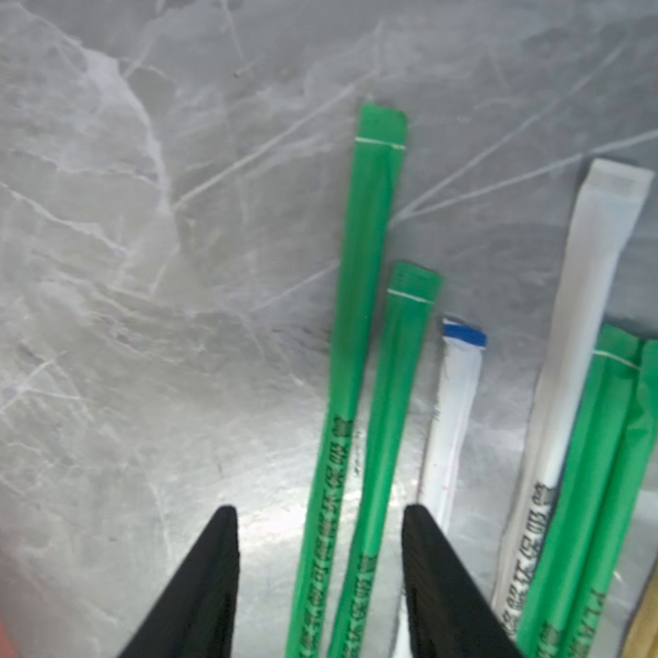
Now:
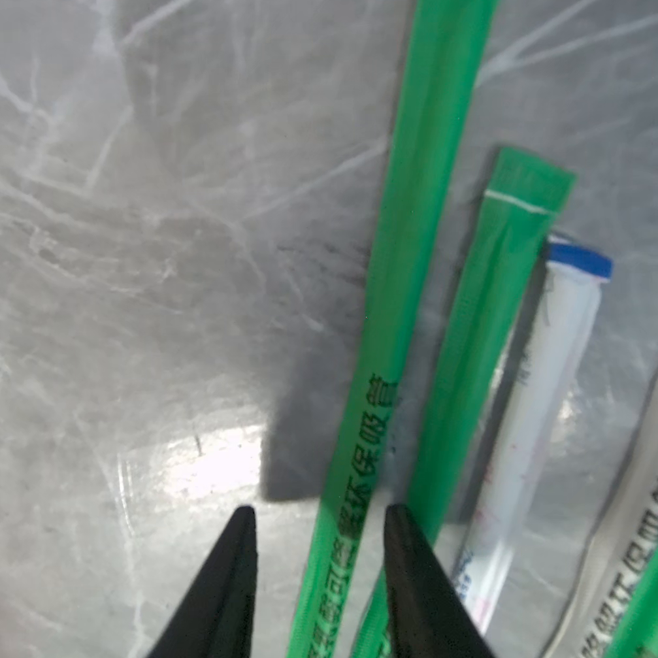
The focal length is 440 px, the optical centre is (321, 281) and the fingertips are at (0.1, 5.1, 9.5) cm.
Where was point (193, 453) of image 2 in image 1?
[216, 476]
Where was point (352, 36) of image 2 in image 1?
[313, 200]
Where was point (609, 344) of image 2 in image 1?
[496, 391]
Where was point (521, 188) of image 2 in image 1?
[410, 287]
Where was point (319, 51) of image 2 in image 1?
[293, 209]
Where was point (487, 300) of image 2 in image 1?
[395, 361]
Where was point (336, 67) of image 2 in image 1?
[304, 218]
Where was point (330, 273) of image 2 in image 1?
[306, 346]
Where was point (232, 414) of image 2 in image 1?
[243, 446]
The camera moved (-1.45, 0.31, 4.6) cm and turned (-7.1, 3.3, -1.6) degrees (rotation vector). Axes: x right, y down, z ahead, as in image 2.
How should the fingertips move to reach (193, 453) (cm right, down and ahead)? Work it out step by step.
In image 1: (216, 476)
Lens distortion: small, but non-square pixels can throw off triangulation
Depth by eye ≈ 10.3 cm
Right of the camera ≈ -3.0 cm
Down from the camera ≈ 3.7 cm
Offset = (right, down, depth) − fingertips = (-3.0, 3.7, 10.3) − (0.1, 5.1, 9.5) = (-3.1, -1.4, 0.8) cm
If I closed now, would that point be between the fingertips? maybe
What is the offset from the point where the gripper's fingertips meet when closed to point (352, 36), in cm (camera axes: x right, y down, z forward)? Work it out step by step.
In image 1: (313, 200)
Lens distortion: small
With the camera's turn undone = (313, 200) rotated by (7.1, -3.3, 1.6) degrees = (290, 141)
Parallax in y = 141 − 36 = 105 px
Pixels from centre = 141 − 281 = -140 px
Depth = (focal length × move down − pixels from centre × move ahead) ÷ parallax = (440 × 0.31 − (-140) × 4.6) ÷ 105 = (136.4 − (-644)) ÷ 105 = 780.4 ÷ 105 = 7.4 cm
Right of the camera ≈ 0.5 cm
Down from the camera ≈ -3.9 cm
Offset = (right, down, depth) − fingertips = (0.5, -3.9, 7.4) − (0.1, 5.1, 9.5) = (0.4, -9.0, -2.1) cm
If I closed now, would that point be between the fingertips? no
